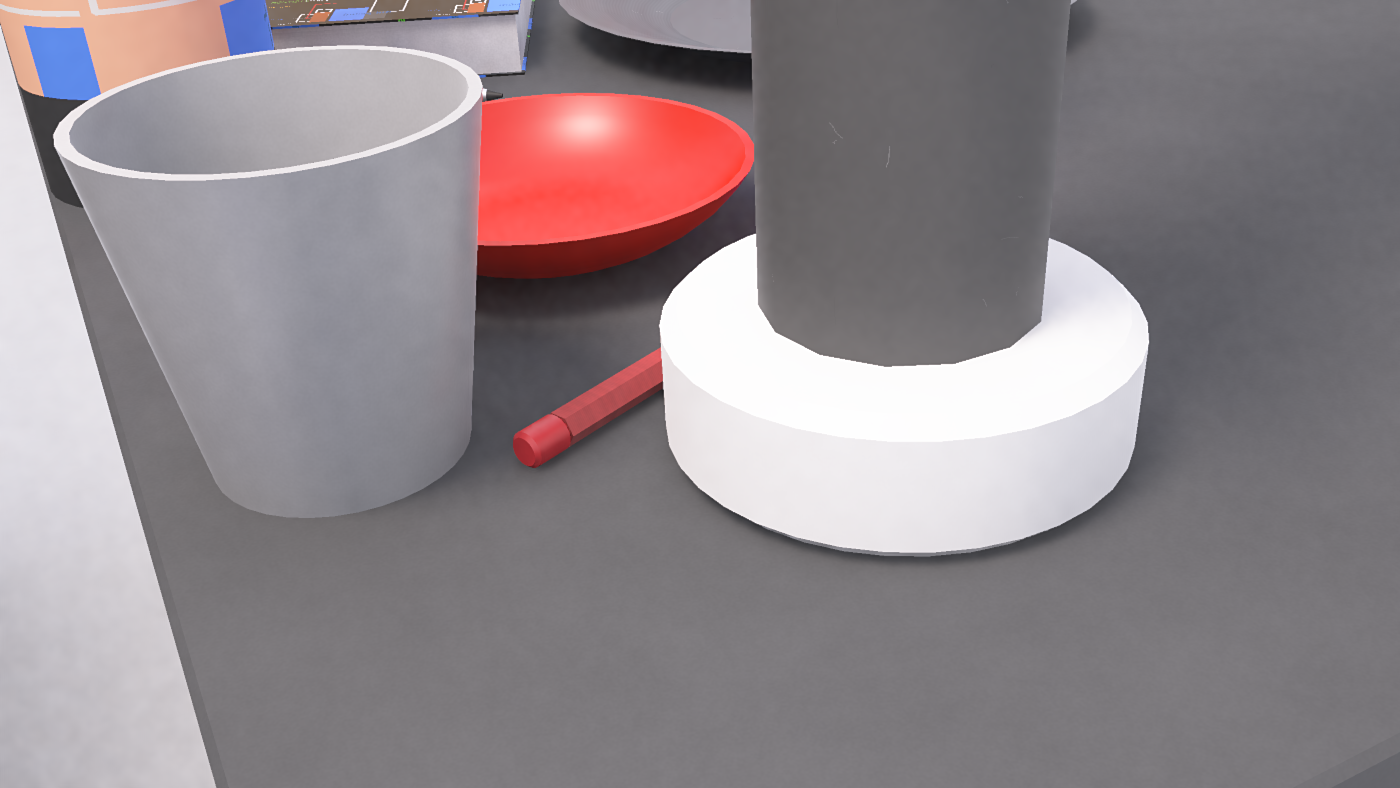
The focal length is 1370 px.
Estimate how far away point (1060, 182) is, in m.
0.464
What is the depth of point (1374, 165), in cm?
46.5
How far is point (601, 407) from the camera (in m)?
0.333
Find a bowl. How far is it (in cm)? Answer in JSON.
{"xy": [598, 179], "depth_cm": 47.1}
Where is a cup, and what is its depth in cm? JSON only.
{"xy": [300, 263], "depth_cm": 26.8}
